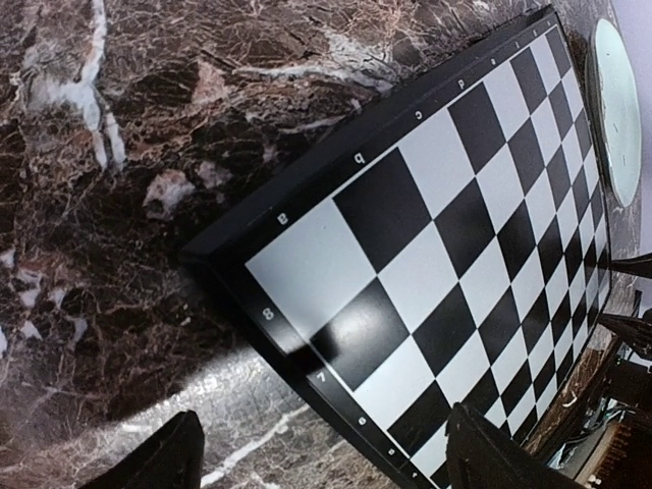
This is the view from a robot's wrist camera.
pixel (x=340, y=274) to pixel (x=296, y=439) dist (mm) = 77
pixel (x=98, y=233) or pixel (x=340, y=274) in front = pixel (x=98, y=233)
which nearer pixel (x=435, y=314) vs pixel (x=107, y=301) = pixel (x=107, y=301)
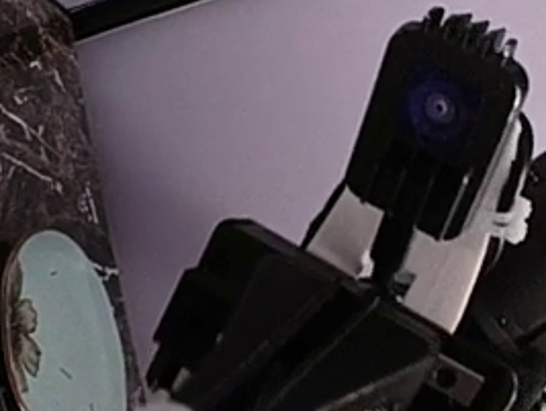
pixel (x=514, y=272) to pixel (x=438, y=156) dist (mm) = 93
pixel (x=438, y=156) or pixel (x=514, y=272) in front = pixel (x=438, y=156)
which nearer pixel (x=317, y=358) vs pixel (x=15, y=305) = pixel (x=317, y=358)
